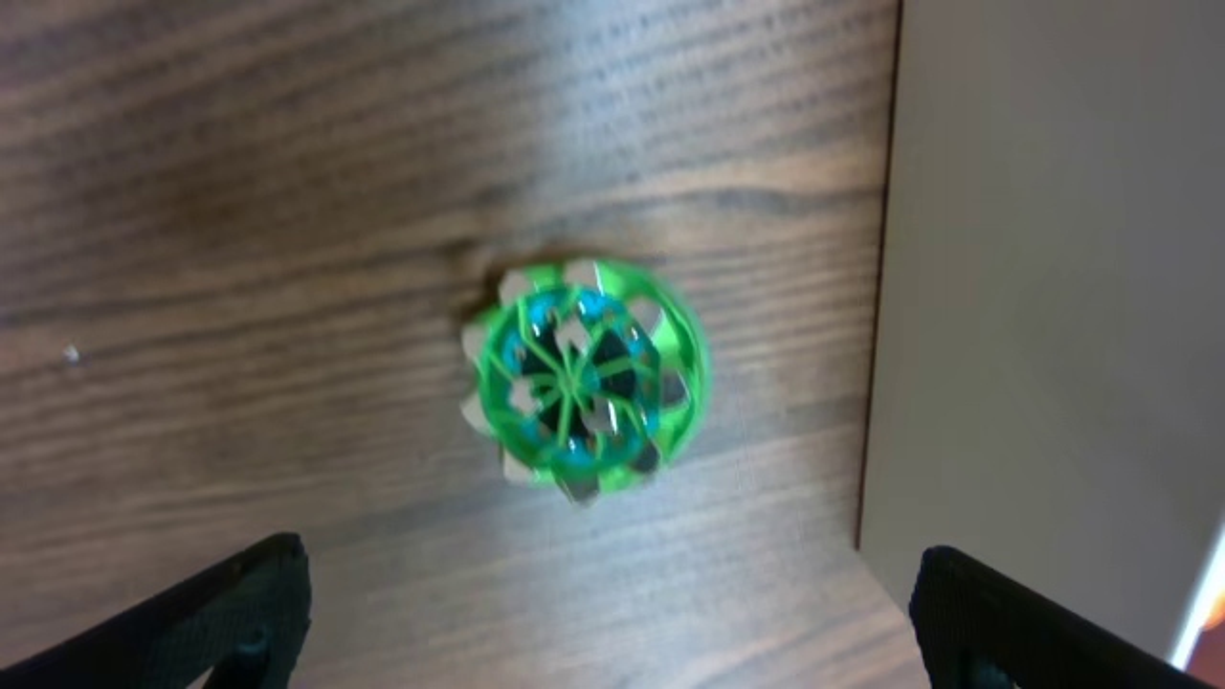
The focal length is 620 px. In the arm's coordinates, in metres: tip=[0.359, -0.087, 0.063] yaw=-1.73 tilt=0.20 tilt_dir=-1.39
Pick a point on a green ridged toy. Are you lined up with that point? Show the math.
Green ridged toy: pixel (588, 355)
Spot straight below the gripper: (578, 440)
Gap right in the picture ≈ 0.002 m
Gap up in the picture ≈ 0.018 m
Picture right, in the arm's axes = (cos(yaw), sin(yaw)) = (cos(-1.73), sin(-1.73)) = (-0.159, -0.987)
Picture up, in the arm's axes = (-sin(yaw), cos(yaw)) = (0.987, -0.159)
Move = gap right × picture right + gap up × picture up = 0.002 × (-0.159, -0.987) + 0.018 × (0.987, -0.159) = (0.017, -0.005) m
Goal = tip + move = (0.359, -0.087) + (0.017, -0.005) = (0.376, -0.092) m
Distance to move = √(0.017² + (-0.005)²) = 0.018 m
Lined up (within 0.02 m)? 0.018 < 0.02, so yes
